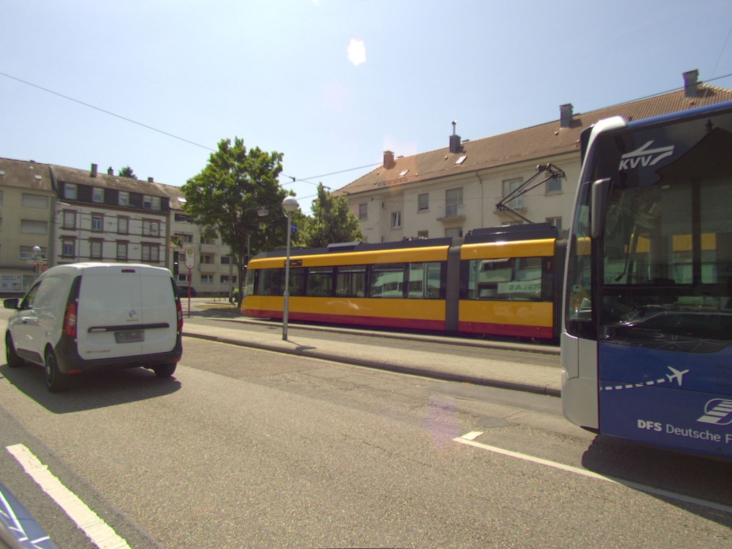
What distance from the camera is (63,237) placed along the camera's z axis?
54.8 m

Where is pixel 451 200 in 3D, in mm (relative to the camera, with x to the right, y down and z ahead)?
(6514, -5421, 34545)

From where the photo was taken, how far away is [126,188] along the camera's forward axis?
61655 mm

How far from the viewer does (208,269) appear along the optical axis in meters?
66.6

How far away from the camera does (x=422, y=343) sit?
13045 millimetres

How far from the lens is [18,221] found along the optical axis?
171 ft

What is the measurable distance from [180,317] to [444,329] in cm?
964

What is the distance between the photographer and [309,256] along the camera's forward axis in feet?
63.6

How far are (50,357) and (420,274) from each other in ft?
44.9

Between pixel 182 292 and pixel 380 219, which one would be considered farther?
pixel 380 219

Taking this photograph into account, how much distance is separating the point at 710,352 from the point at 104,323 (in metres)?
6.34

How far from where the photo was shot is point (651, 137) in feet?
11.8

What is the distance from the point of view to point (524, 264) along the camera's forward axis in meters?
15.6

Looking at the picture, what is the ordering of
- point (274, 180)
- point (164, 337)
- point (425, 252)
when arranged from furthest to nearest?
point (274, 180) → point (425, 252) → point (164, 337)

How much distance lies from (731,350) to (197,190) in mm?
30655

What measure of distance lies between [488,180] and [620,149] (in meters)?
30.1

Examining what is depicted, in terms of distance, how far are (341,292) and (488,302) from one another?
8.74 metres

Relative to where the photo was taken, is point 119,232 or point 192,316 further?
point 119,232

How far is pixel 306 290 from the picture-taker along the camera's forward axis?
19348 mm

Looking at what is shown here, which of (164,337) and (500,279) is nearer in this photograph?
(164,337)

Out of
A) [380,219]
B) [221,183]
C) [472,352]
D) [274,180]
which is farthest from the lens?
[380,219]

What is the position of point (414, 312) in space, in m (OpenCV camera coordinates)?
(1.65, 1.24, 15.42)

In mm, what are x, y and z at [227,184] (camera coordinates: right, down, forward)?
(-8996, -5669, 29637)
